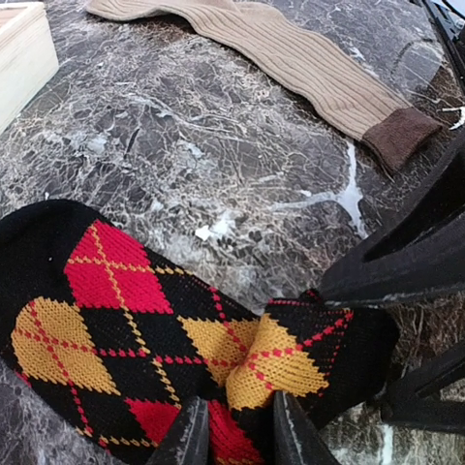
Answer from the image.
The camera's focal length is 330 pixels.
Q1. Making a collage where they overlap and the real depth order is kept, which of the argyle sock @ (112, 331) or the beige striped sock @ (297, 57) goes in front?
A1. the argyle sock

Q2. Which of the beige striped sock @ (297, 57) or the argyle sock @ (112, 331) would a wiper moving upward from the image's bottom border reach sooner?
A2. the argyle sock

Q3. To line up the gripper with the beige striped sock @ (297, 57), which way, left or right, should the gripper be moved in the camera's view?
A3. right

Q4. To widen the gap between the argyle sock @ (112, 331) and the beige striped sock @ (297, 57) by nudging only the beige striped sock @ (297, 57), which side of the beige striped sock @ (297, 57) do you touch, left or right, in the camera's view?
A4. left

Q5. Flicking between left and right images of a stereo camera here, which would appear to jump more: the beige striped sock @ (297, 57) or the argyle sock @ (112, 331)?
A5. the argyle sock

Q6. On a round trip from its current spot to the argyle sock @ (112, 331) and back, does the gripper's return leg head left in the camera view?
A6. no

